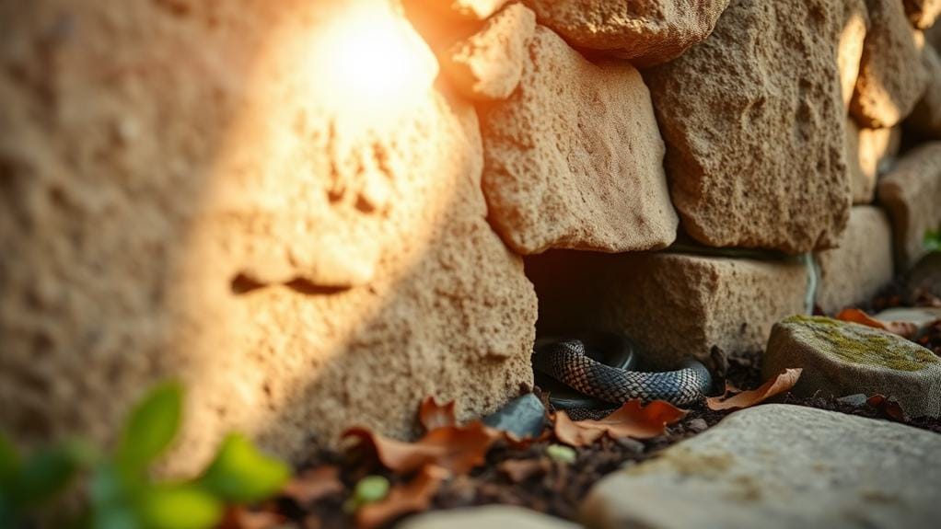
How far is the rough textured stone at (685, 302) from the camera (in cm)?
132.9
